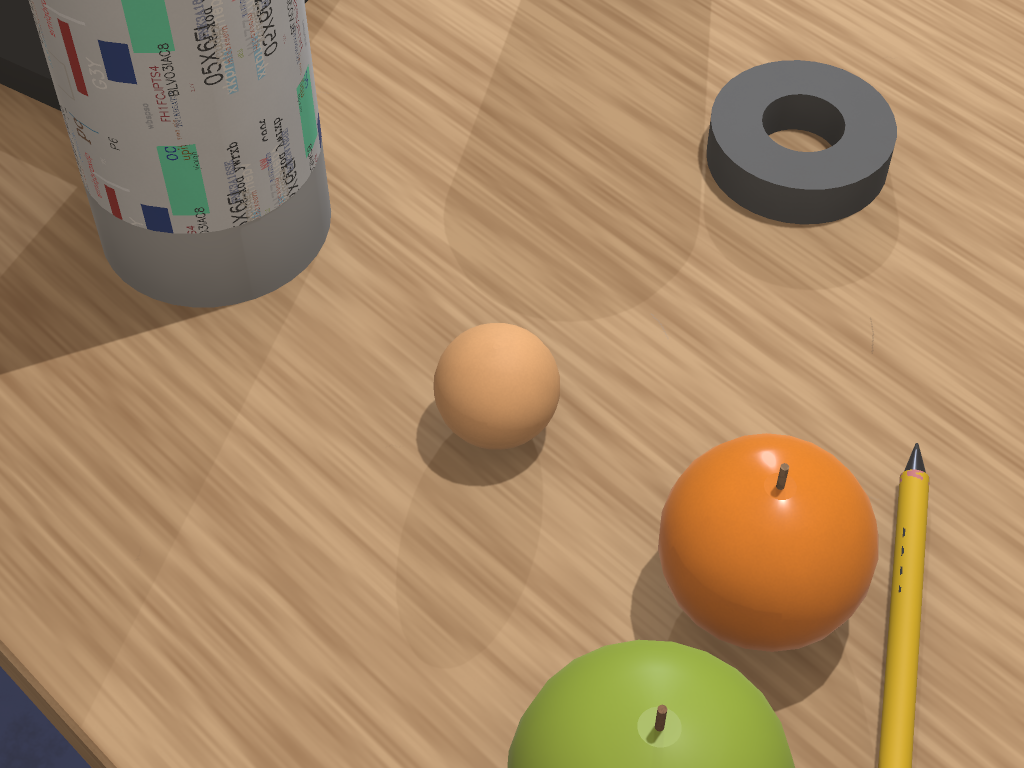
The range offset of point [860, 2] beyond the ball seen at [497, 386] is 6.8 in.
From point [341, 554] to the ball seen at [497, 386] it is 3.0 in.
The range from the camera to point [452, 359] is 21.3 in.
